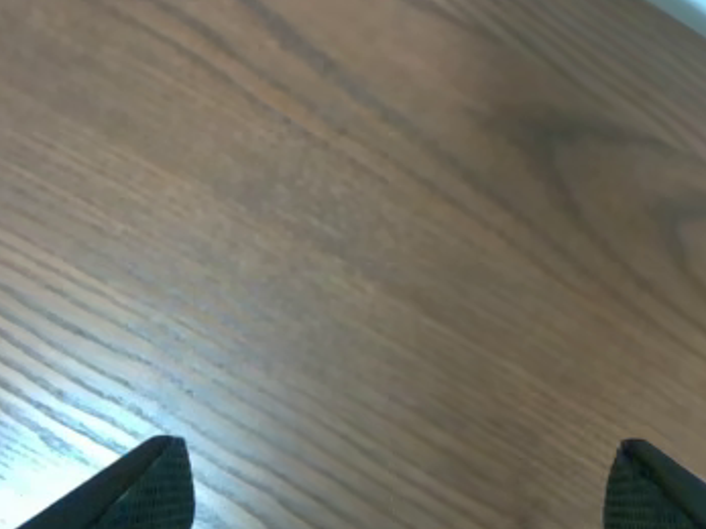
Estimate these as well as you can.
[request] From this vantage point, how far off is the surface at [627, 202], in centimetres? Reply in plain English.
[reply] The surface at [627, 202] lies at roughly 35.2 centimetres from the camera.
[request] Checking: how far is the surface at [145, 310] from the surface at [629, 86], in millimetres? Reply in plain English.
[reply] The segment joining the surface at [145, 310] and the surface at [629, 86] has a length of 283 millimetres.
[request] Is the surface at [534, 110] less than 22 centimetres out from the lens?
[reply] nope
